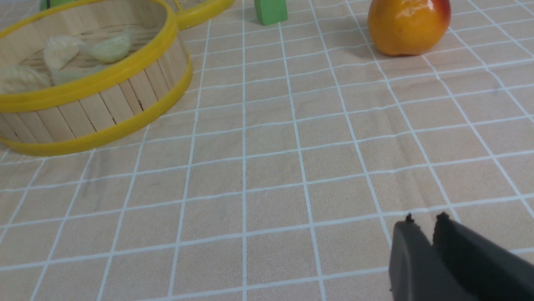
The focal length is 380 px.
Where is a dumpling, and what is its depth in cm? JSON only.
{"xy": [110, 50], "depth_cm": 42.0}
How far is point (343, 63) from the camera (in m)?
0.42
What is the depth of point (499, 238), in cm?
23.9
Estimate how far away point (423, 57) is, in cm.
40.1
